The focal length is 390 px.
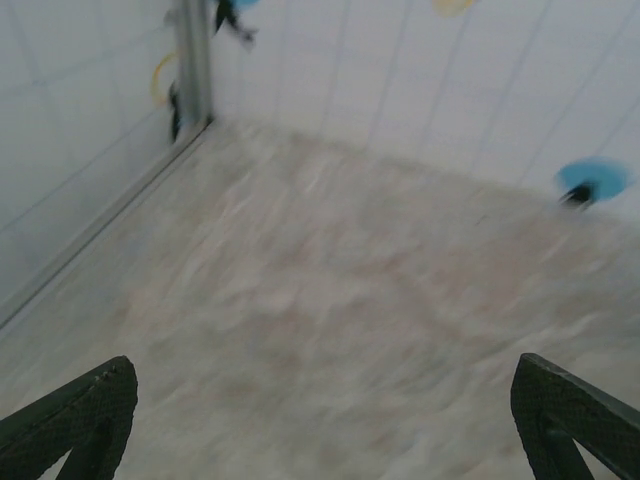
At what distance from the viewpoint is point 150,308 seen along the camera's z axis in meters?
0.335

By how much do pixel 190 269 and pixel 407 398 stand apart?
22.3 centimetres

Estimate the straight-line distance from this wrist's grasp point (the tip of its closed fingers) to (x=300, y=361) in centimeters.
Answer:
23.0

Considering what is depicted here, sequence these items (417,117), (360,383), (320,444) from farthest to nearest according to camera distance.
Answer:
(417,117) → (360,383) → (320,444)

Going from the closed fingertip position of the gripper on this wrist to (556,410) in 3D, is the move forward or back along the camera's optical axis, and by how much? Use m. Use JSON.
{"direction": "back", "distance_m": 0.018}

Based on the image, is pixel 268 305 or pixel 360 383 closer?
pixel 360 383

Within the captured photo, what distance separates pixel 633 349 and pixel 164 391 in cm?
41.8

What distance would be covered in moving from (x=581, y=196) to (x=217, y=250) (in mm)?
503

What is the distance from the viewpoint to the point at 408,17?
462mm

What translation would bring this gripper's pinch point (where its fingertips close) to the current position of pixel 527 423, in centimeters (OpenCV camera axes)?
(4.6, 0.9, -0.7)

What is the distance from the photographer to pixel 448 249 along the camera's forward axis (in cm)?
43.4

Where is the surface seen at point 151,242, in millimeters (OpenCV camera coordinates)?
(-166, 1, 388)

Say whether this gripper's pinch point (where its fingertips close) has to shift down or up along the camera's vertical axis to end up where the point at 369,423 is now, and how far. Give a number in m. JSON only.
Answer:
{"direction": "down", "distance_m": 0.101}

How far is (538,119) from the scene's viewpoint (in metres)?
0.498

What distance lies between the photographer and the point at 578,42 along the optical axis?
0.434 metres

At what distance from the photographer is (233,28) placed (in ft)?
1.717

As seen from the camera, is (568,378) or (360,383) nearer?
(568,378)

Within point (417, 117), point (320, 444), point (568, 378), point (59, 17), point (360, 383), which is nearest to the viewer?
point (568, 378)

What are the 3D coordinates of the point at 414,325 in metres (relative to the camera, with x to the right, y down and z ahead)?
(0.087, 0.076, 0.355)

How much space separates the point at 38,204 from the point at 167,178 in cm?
13.3

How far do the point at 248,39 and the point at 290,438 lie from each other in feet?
1.609

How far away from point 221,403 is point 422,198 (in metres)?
0.340

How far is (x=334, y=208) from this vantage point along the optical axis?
0.460 metres

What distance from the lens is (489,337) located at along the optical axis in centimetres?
35.6

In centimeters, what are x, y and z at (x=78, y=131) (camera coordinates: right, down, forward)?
(-24.6, -11.3, 39.7)

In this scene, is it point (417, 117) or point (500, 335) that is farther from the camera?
point (417, 117)

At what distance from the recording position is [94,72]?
39.6cm
